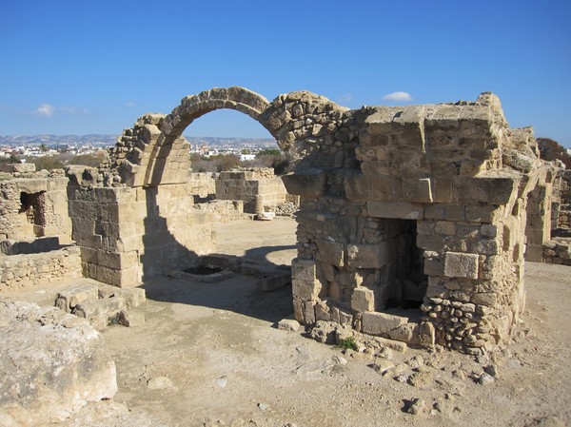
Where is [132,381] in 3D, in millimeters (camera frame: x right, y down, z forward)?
(-1662, 1833, 5258)

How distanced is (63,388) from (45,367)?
0.66 feet

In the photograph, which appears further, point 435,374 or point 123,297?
point 123,297

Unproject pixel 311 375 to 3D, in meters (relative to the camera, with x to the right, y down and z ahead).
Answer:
(0.29, 1.78, 5.32)

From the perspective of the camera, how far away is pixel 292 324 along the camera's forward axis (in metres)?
6.55

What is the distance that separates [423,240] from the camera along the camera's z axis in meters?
5.78

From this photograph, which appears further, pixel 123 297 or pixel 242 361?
pixel 123 297

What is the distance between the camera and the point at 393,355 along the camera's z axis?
5.67m

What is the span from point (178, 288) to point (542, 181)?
7576 mm

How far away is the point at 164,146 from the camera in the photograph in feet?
29.9

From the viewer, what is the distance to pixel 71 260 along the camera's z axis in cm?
946

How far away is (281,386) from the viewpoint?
5.11 m

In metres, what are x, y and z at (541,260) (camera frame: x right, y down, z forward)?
(5.38, 0.98, 10.18)

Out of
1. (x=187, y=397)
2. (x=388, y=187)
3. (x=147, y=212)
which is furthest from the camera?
(x=147, y=212)

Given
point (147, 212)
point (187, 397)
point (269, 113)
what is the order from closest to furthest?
point (187, 397) → point (269, 113) → point (147, 212)

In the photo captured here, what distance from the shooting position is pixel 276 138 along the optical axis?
22.7ft

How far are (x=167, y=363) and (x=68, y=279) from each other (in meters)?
4.71

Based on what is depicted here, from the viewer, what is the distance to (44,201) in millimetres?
14305

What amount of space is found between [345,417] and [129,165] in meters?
6.33

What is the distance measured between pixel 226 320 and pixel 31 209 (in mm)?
10468

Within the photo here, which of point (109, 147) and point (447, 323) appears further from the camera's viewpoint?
point (109, 147)

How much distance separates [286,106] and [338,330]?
315cm

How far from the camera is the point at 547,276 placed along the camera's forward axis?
29.7 feet
